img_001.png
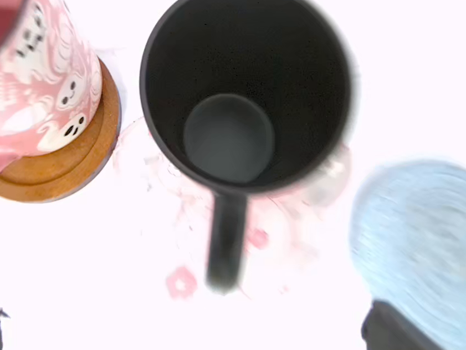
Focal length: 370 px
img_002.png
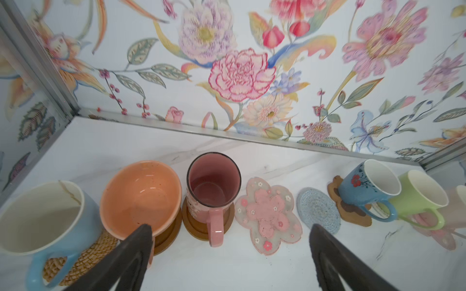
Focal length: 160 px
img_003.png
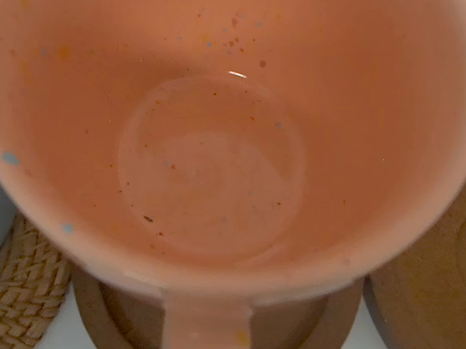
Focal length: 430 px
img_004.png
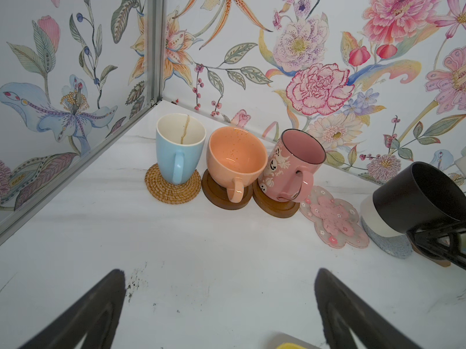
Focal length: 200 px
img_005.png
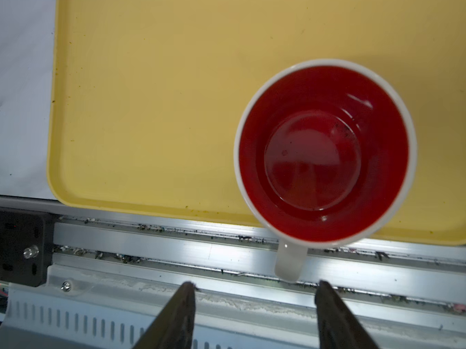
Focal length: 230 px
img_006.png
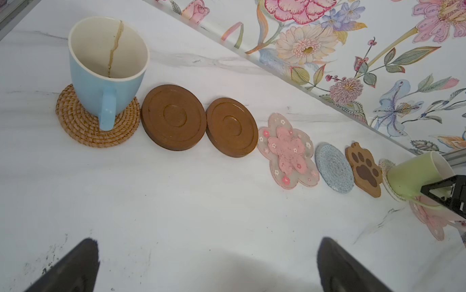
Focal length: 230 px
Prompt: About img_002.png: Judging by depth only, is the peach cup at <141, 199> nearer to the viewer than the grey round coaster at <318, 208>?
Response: yes

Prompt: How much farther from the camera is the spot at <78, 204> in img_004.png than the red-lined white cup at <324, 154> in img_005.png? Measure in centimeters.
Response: 12.1

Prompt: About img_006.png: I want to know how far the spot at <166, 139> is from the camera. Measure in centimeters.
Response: 33.7

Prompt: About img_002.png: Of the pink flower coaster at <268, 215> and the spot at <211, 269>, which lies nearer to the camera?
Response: spot at <211, 269>

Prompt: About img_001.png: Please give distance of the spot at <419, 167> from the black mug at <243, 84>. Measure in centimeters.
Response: 12.3

